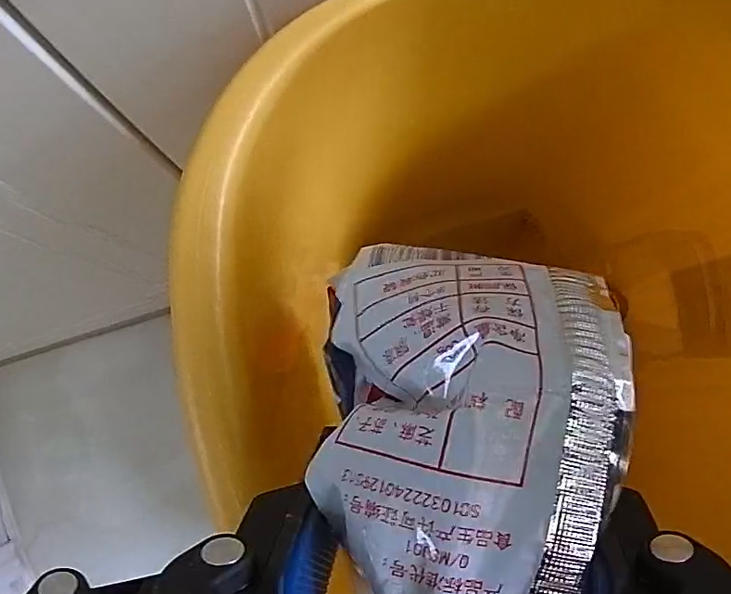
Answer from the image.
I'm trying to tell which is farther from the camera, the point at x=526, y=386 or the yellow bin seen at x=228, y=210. The yellow bin seen at x=228, y=210
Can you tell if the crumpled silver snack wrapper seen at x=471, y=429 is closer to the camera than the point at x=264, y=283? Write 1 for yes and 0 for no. 1
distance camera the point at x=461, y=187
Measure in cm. ~30.4 cm
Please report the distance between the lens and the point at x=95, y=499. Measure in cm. ~61.5 cm
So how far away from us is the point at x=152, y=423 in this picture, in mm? ~619 mm
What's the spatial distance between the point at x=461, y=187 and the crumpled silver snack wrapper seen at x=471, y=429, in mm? ~241 mm
